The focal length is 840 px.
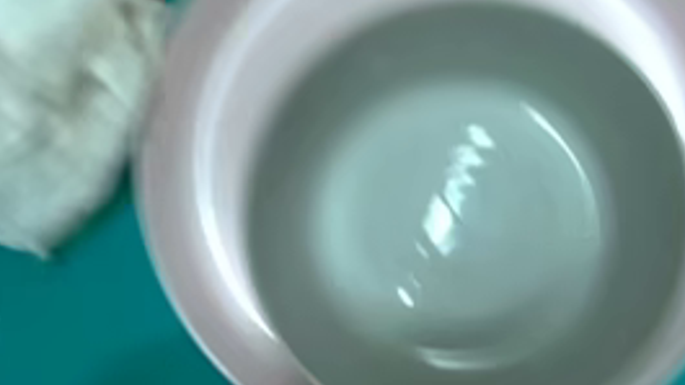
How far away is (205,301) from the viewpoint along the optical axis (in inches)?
10.10

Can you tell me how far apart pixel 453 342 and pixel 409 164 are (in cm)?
5.7

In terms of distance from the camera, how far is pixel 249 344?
255 mm

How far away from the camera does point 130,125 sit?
258 millimetres

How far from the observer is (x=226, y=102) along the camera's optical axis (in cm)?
27.0

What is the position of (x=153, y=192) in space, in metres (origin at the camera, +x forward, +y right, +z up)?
(0.259, -0.056, 0.000)

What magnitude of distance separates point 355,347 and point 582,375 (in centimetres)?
6.5

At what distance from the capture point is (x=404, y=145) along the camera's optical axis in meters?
0.27

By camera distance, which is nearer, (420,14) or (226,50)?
(420,14)

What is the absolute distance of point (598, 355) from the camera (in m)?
0.23

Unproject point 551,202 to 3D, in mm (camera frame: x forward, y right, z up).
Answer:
(258, 66, -3)

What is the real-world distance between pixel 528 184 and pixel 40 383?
0.17m

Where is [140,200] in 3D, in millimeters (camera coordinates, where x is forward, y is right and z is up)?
(258, -60, -2)

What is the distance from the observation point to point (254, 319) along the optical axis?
260mm

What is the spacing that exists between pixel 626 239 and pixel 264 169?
0.354 feet

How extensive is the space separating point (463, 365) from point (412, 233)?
0.04 metres

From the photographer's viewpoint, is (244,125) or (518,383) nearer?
(518,383)

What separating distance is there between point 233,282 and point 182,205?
0.03 meters

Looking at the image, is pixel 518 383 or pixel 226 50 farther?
pixel 226 50

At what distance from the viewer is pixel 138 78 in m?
0.26

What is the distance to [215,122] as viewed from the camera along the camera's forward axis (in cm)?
26.8
